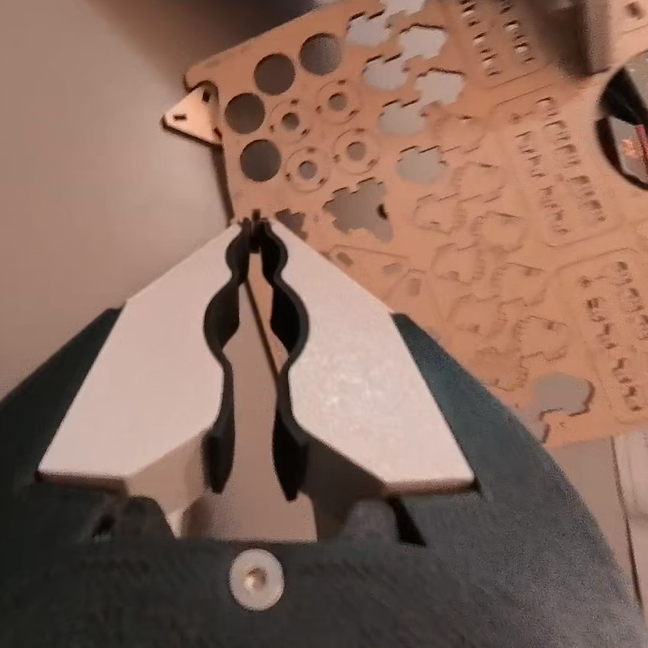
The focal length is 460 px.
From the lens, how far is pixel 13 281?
0.422ft

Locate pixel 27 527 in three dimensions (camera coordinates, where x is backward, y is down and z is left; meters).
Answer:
(-0.057, 0.025, 0.038)

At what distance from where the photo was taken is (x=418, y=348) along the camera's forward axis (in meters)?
0.091

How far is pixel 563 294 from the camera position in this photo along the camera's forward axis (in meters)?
0.168

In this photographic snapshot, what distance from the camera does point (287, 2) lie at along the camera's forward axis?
21.8 centimetres

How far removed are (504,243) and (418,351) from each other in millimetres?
97

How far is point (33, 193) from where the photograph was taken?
135mm

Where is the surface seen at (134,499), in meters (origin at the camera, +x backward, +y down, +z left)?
(-0.062, 0.023, 0.026)

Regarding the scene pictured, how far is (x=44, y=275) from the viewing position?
134mm

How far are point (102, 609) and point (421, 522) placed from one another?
3.9 cm

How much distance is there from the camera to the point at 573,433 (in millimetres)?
170

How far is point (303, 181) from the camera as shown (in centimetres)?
17.1

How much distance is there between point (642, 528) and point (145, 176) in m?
0.317

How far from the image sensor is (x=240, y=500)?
164mm

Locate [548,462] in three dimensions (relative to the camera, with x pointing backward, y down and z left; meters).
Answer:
(-0.075, 0.019, -0.031)
